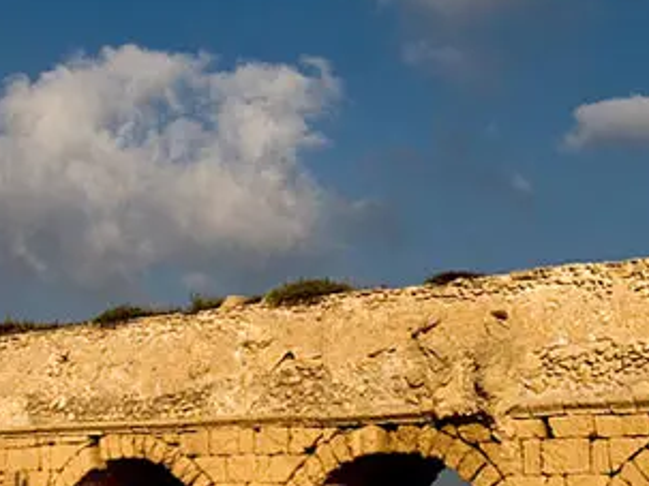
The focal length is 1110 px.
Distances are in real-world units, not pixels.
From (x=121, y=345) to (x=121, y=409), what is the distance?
93 cm

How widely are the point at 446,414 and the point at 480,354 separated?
744 millimetres

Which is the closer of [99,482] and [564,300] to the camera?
[564,300]

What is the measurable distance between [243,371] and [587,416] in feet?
14.3

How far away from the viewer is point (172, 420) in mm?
13706

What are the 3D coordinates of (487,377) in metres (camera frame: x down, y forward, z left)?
(1.41, 11.73, -1.70)

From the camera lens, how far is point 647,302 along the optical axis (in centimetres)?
1129

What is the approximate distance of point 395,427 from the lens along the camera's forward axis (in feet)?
40.1

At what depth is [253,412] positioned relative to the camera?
13172 millimetres

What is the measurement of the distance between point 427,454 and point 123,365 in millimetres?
4628

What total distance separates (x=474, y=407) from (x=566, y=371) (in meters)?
1.02

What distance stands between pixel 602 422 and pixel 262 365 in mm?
4249

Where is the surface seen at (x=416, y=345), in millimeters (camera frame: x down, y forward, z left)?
(1148, 12444, -1019)

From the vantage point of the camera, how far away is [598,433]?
1096 centimetres

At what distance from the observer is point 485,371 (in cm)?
1181

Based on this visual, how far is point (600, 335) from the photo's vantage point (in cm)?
1138

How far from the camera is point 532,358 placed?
38.3 feet

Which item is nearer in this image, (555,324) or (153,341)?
(555,324)

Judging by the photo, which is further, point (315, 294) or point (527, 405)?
point (315, 294)

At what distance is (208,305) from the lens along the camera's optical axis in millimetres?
14392

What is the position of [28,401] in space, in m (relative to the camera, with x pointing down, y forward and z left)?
(2.20, 15.21, 4.10)
